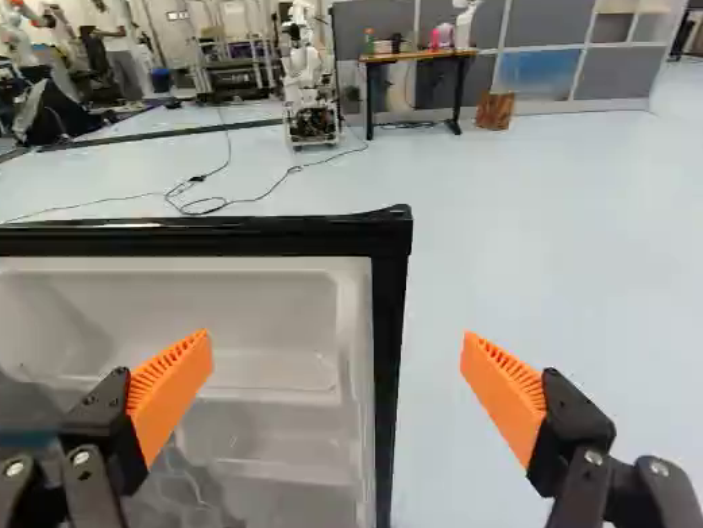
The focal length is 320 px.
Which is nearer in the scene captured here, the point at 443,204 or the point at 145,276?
the point at 145,276

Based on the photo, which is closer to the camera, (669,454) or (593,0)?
(669,454)

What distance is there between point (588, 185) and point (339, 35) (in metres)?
2.548

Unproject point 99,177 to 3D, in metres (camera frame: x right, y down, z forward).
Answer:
(-2.335, -0.798, 2.867)

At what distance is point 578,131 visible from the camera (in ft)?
10.275

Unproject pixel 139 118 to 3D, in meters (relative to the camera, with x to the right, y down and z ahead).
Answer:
(-3.321, -2.283, 4.893)

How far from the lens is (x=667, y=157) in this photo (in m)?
2.552

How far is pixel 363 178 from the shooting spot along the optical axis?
251.2 cm

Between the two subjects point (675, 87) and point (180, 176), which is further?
point (675, 87)

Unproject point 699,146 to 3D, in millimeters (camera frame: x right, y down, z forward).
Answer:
(2899, -979, 2708)

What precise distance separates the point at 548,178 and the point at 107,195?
3388 millimetres

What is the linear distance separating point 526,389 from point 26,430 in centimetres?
50.7

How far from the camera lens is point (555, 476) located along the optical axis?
11.1 centimetres

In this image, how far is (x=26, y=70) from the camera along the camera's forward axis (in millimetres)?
3788

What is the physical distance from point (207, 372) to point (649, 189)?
2.858 metres

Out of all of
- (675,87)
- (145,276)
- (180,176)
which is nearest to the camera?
(145,276)

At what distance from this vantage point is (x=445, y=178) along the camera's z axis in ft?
7.961

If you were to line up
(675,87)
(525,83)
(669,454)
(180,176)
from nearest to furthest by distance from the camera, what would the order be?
(669,454), (180,176), (525,83), (675,87)

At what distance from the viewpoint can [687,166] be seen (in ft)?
7.849

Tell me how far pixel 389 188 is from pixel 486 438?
1771 millimetres

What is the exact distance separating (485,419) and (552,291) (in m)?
0.741

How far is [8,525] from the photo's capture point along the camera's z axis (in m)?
0.076

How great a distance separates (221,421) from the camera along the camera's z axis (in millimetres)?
419
